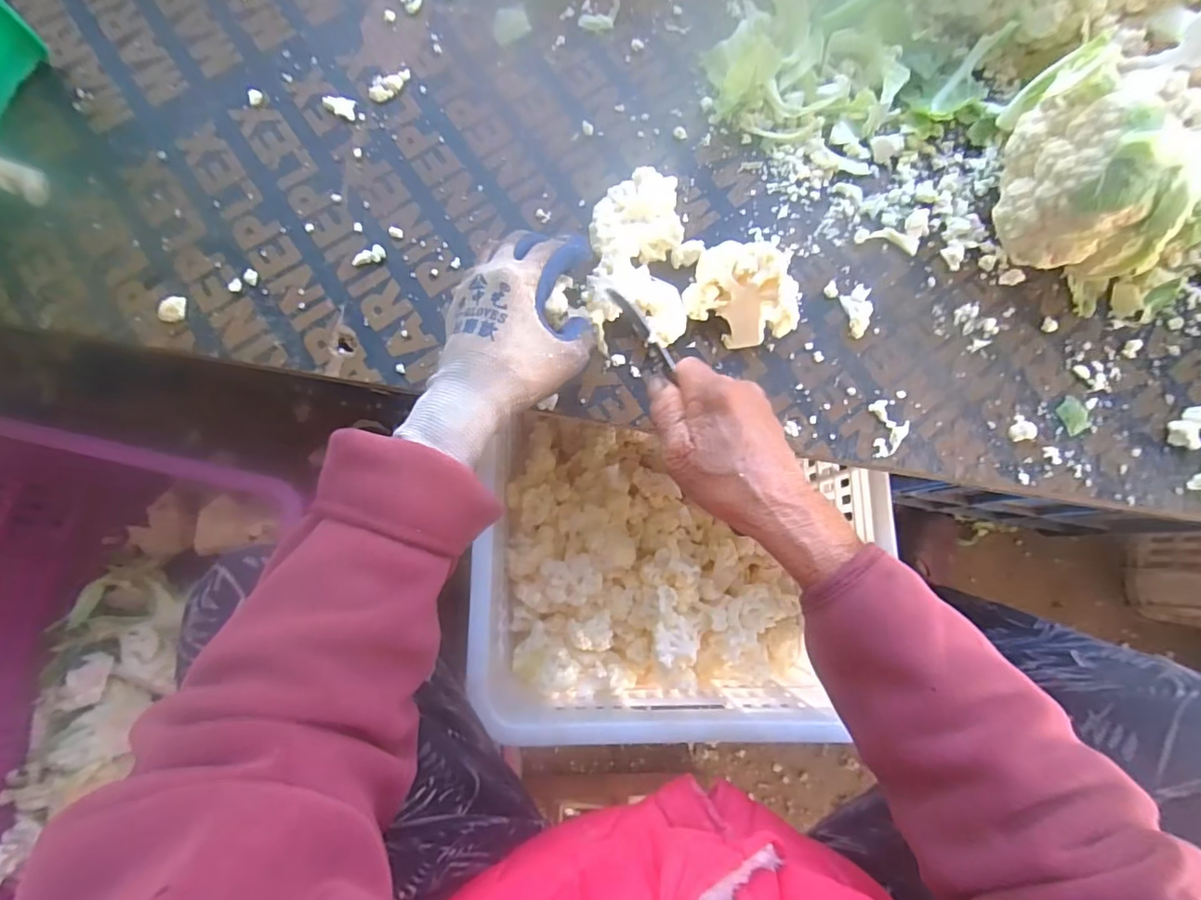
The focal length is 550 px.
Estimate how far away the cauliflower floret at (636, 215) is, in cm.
40.5
